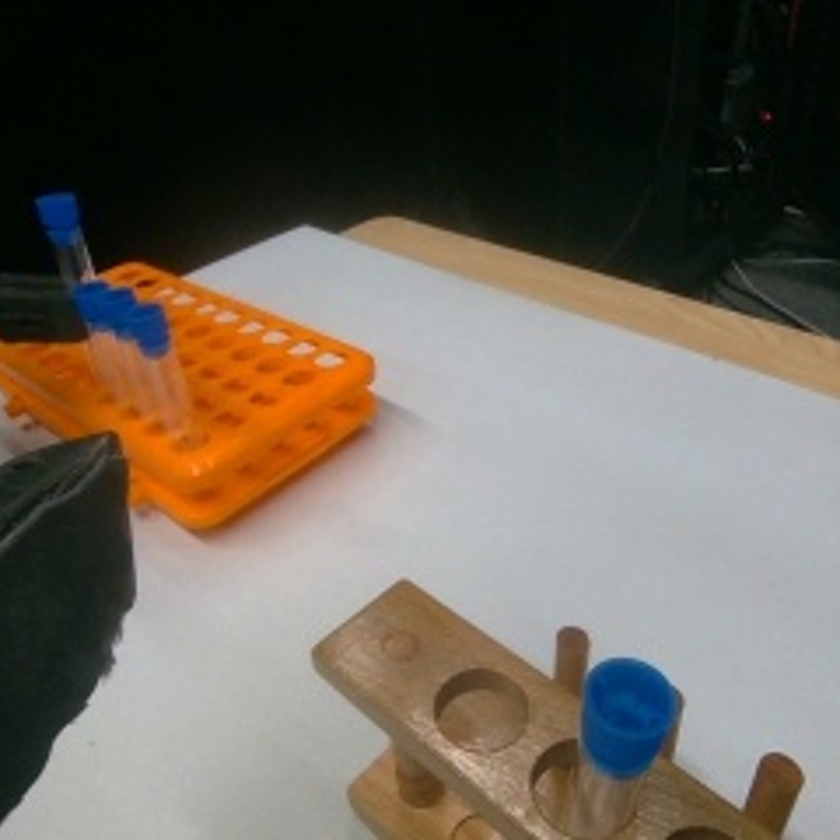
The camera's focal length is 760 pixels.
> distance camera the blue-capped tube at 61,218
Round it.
33 cm
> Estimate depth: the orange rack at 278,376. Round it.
39 cm
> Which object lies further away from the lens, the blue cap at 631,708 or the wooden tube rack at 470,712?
the wooden tube rack
